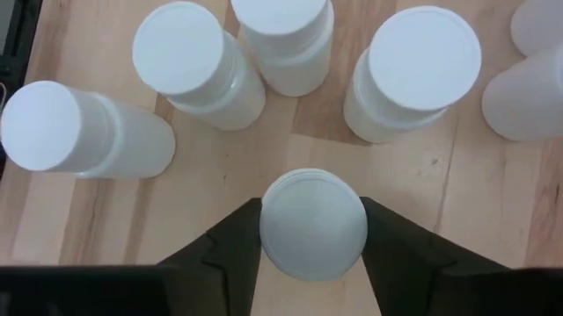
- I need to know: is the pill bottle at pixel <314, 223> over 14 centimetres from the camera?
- No.
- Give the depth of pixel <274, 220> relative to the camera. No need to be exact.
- 9 centimetres.
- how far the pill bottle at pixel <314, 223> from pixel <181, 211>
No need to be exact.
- Estimated: 11 centimetres.
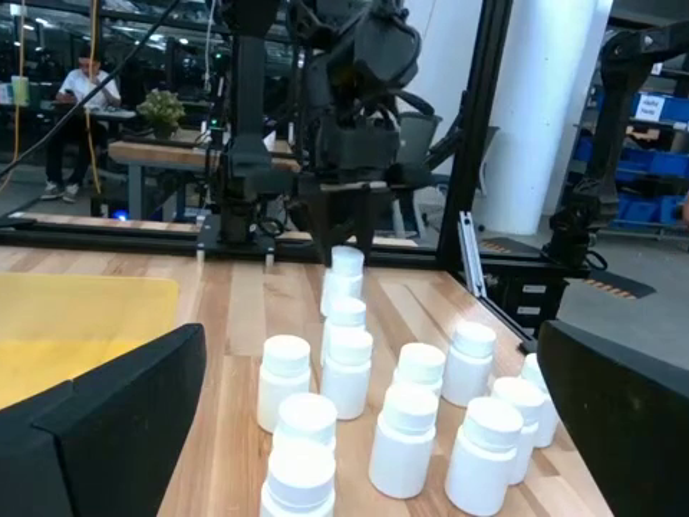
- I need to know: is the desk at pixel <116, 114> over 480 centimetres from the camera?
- No.
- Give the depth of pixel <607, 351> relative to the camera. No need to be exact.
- 9 centimetres.
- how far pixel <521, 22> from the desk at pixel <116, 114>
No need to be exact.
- Estimated: 319 centimetres.
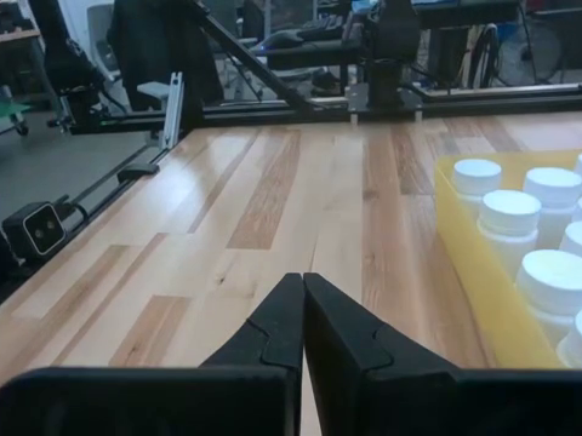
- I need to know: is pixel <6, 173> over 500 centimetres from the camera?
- No.
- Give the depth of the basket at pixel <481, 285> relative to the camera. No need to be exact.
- 27 centimetres.
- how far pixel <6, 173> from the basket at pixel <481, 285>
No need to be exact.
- Estimated: 347 centimetres.
